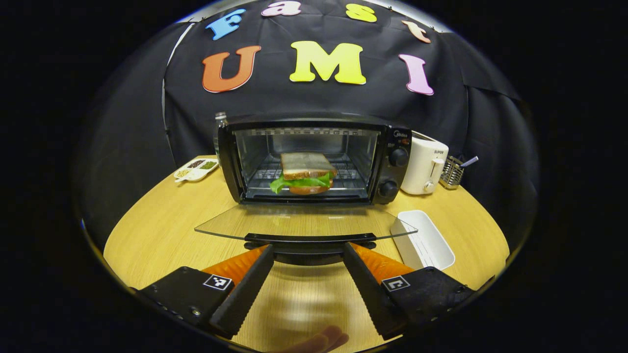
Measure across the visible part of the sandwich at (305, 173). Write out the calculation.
Actual size: about 9.4 cm
Edges: (281, 173), (336, 173)
Apparent size = 336 - 281 = 55 px
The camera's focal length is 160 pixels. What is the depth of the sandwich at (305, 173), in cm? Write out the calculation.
Depth = focal length * actual size / apparent size = 160 * 9.4 / 55 = 27.3 cm
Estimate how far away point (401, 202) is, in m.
0.314
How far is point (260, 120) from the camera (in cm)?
20.8
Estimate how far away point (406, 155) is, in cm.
22.1
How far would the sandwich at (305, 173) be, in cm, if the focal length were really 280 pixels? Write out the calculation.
Depth = focal length * actual size / apparent size = 280 * 9.4 / 55 = 47.9 cm
